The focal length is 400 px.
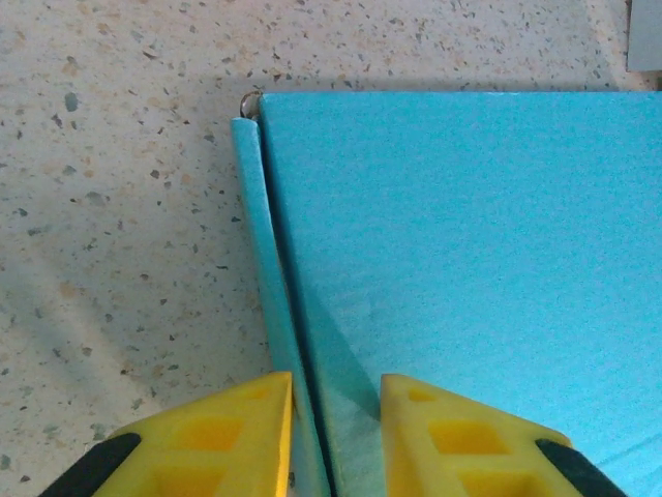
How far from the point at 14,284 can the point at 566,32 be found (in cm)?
24.1

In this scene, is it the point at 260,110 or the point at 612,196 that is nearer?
the point at 260,110

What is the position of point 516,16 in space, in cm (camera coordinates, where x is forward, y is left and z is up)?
(18.1, -8.4, 10.5)

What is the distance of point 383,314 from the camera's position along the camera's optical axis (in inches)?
4.19

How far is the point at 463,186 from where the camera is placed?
0.126 m

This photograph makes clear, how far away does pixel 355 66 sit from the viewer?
14.6cm

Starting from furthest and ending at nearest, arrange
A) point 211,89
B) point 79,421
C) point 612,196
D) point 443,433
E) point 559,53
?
point 559,53
point 612,196
point 211,89
point 79,421
point 443,433

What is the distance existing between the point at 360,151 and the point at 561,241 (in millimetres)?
76

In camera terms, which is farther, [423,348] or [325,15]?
[325,15]

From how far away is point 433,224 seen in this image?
4.70 inches

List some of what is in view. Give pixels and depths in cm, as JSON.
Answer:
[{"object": "blue paper box", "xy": [465, 260], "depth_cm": 12.0}]

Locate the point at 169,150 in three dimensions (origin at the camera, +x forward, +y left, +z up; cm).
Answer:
(11.9, 4.8, 2.9)

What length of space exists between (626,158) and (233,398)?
0.551ft

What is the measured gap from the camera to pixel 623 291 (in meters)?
0.139

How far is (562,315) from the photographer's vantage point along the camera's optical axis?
0.127 m

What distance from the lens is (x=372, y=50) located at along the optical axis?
15.0 cm

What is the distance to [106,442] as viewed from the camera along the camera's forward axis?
6.2 cm

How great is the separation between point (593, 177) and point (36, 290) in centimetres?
18.2
